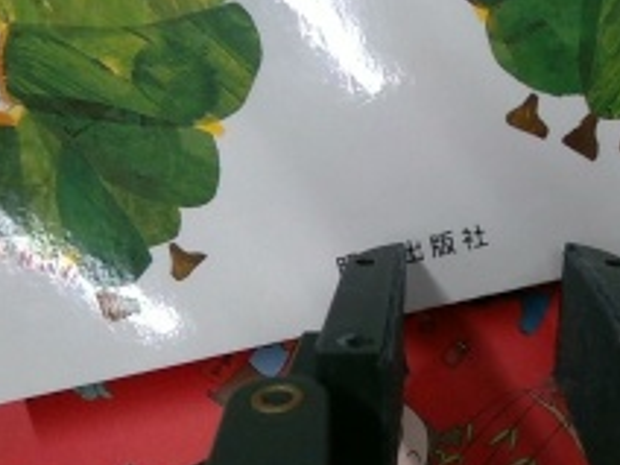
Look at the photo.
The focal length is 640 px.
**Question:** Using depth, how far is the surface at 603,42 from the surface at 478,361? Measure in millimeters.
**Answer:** 57 mm

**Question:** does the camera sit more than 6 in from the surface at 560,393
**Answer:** No

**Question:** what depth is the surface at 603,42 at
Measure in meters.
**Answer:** 0.084 m

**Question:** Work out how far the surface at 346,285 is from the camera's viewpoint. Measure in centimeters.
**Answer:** 8.3 cm

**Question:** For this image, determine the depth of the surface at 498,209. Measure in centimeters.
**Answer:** 9.0 cm

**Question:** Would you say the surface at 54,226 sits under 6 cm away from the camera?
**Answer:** No

